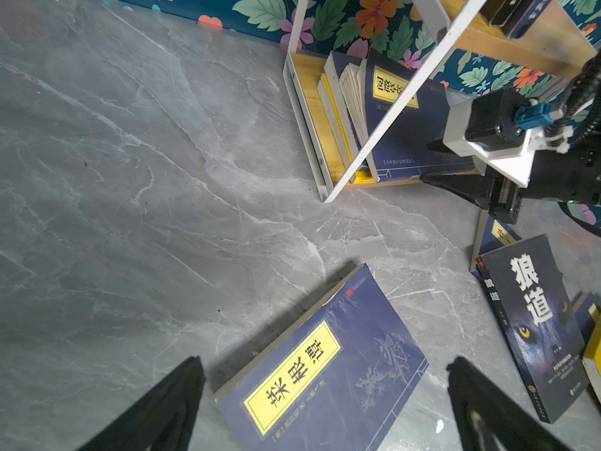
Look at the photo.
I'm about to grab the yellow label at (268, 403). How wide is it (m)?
0.031 meters
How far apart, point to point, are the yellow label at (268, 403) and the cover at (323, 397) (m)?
0.052 meters
